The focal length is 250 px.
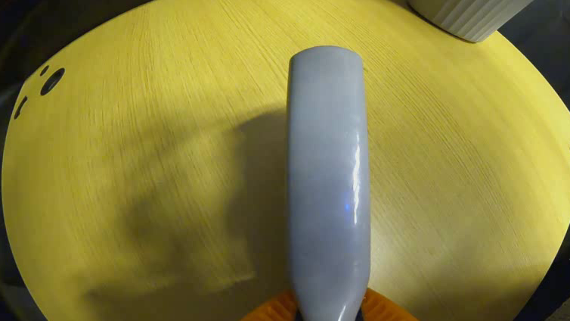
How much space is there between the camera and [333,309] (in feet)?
0.279

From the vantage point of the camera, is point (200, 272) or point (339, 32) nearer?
point (200, 272)

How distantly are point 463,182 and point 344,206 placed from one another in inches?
5.83

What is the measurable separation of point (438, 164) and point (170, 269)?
0.233m

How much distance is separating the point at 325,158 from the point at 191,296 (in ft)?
0.482

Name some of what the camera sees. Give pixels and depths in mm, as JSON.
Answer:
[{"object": "pale wooden desk", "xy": [150, 129], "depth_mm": 188}]

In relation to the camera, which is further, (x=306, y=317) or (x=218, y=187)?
(x=218, y=187)

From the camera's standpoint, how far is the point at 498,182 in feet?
0.540

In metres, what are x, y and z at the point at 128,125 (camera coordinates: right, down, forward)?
(-0.147, -0.039, 0.189)

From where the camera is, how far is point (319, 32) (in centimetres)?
22.2

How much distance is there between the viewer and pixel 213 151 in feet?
0.585

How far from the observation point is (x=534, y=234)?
14.1cm

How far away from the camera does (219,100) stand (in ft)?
0.632

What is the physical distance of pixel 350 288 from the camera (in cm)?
8.7

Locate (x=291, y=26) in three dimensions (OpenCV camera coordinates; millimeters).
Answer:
(-1, -166, 227)

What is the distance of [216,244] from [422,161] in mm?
174

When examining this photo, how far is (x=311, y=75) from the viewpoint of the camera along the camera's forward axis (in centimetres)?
11.2
